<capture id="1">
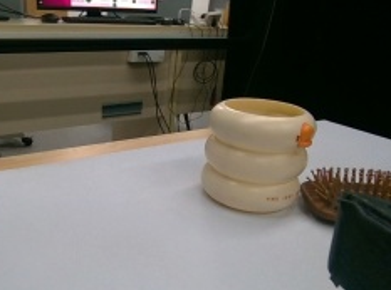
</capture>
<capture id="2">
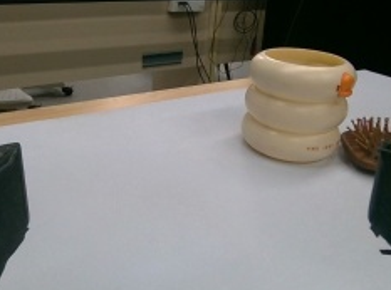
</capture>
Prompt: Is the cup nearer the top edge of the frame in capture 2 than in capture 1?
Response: yes

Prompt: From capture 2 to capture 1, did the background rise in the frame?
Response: no

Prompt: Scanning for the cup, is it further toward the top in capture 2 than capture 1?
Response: yes

